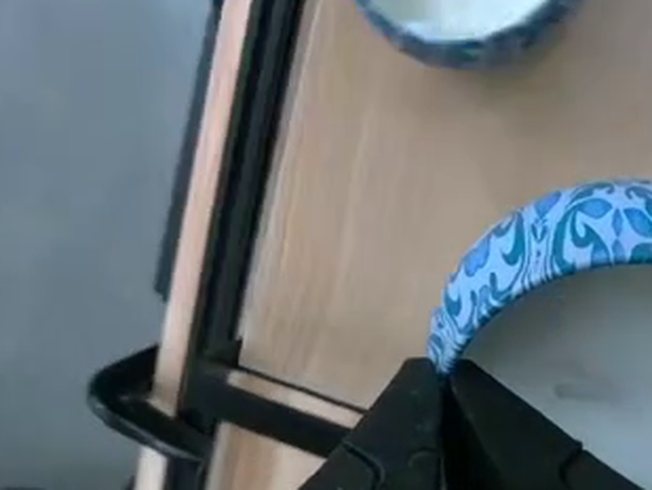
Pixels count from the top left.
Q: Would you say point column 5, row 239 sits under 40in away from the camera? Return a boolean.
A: False
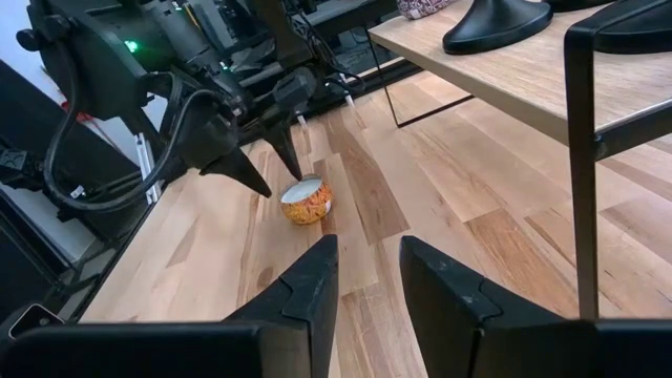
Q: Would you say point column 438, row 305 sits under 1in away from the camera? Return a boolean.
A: False
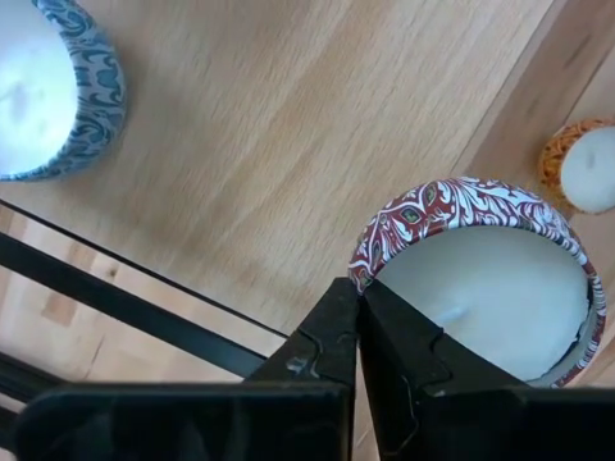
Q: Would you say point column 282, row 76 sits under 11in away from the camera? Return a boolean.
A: True
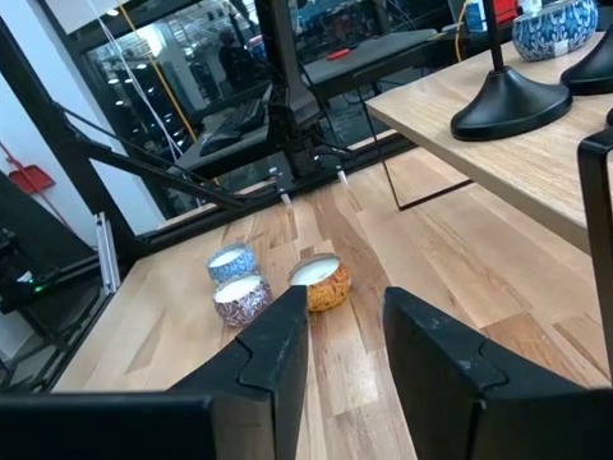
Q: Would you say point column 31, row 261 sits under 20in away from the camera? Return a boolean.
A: False
